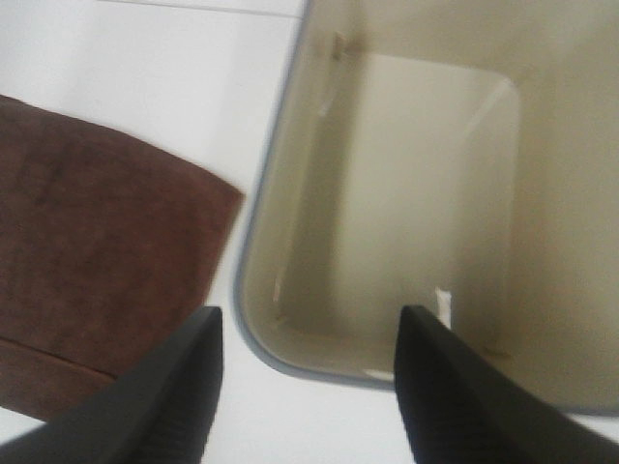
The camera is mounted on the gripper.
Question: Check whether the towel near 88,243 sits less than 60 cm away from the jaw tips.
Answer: yes

